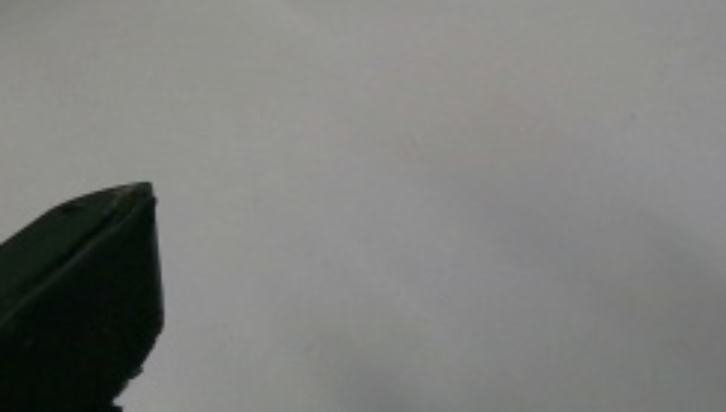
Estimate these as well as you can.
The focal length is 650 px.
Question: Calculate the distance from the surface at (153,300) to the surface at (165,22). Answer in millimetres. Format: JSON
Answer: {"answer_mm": 201}

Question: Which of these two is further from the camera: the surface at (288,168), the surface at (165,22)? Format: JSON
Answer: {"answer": "surface at (165,22)"}

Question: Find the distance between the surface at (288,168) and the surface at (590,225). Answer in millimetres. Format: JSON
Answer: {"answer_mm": 91}

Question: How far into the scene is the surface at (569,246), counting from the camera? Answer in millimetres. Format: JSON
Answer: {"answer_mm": 167}

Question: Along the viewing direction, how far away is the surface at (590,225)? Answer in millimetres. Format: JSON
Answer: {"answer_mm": 169}

